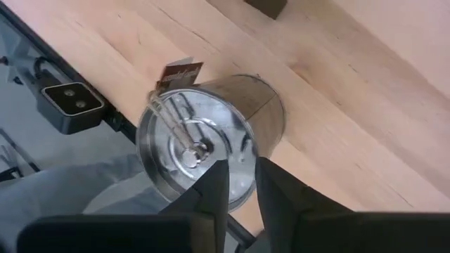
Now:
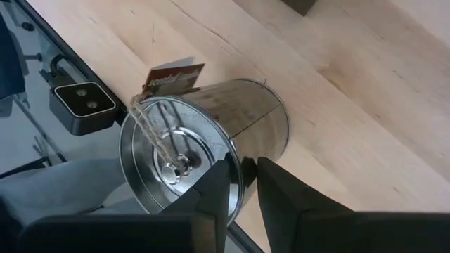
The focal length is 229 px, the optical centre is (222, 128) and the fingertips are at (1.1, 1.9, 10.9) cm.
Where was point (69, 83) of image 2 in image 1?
[57, 83]
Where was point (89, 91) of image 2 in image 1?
[77, 91]
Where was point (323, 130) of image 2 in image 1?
[296, 116]
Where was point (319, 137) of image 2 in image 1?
[293, 123]
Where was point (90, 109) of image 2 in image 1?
[79, 109]
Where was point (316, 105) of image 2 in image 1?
[289, 96]
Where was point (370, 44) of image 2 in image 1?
[329, 43]
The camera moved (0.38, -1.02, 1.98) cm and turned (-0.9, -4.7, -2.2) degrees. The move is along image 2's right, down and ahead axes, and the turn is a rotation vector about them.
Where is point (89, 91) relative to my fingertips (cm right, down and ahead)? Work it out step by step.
In image 1: (77, 91)
Lens distortion: small
Corrected for the turn = (77, 91) rotated by (0.9, 4.7, 2.2) degrees = (103, 84)
Disparity in x = 103 - 89 = 14 px
Pixels from centre = 103 - 222 = -119 px
Depth = (focal length * move right - pixels from centre * move ahead) / disparity = (229 * 0.38 - (-119) * 1.98) / 14 = (87.02 - (-235.62)) / 14 = 322.64 / 14 = 23.0 cm
Right of the camera: about -13.5 cm
Down from the camera: about -3.8 cm
Offset = (right, down, depth) - fingertips = (-13.5, -3.8, 23.0) - (1.1, 1.9, 10.9) = (-14.6, -5.7, 12.1) cm
Would the fingertips close on that exact spot? no
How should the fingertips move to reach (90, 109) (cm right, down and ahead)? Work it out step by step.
In image 1: (79, 109)
Lens distortion: small
Corrected for the turn = (79, 109) rotated by (0.9, 4.7, 2.2) degrees = (105, 101)
Disparity in x = 105 - 90 = 15 px
Pixels from centre = 105 - 222 = -117 px
Depth = (focal length * move right - pixels from centre * move ahead) / disparity = (229 * 0.38 - (-117) * 1.98) / 15 = (87.02 - (-231.66)) / 15 = 318.68 / 15 = 21.2 cm
Right of the camera = (x - centre x) * depth / focal length = (90 - 222) * 21.2 / 229 = -12.2 cm
Down from the camera = (y - centre y) * depth / focal length = (109 - 128) * 21.2 / 229 = -1.8 cm
Offset = (right, down, depth) - fingertips = (-12.2, -1.8, 21.2) - (1.1, 1.9, 10.9) = (-13.3, -3.7, 10.3) cm
Would the fingertips close on that exact spot? no
